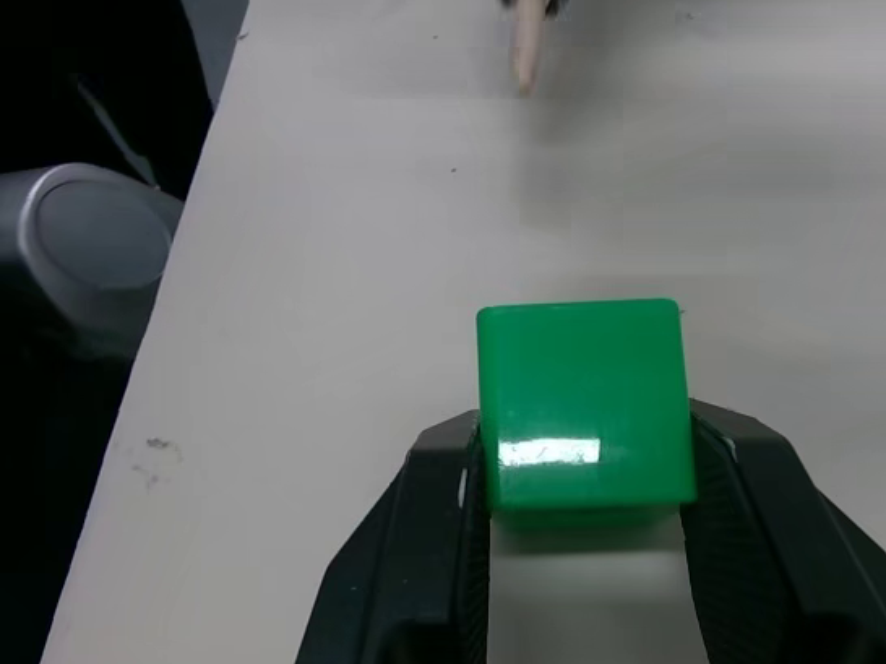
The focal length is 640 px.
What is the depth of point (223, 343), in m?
0.121
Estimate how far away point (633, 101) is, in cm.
14.2
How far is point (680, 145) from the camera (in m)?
0.135
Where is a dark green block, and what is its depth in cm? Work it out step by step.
Pixel: (581, 401)
Edge pixels: (481, 420), (688, 405)
Size in pixels = √((688 - 481)² + (420 - 405)²) = 208 px
Physical size ≈ 2.8 cm
Distance = focal length · physical size / size in pixels = 640 · 2.8 / 208 = 8.6 cm
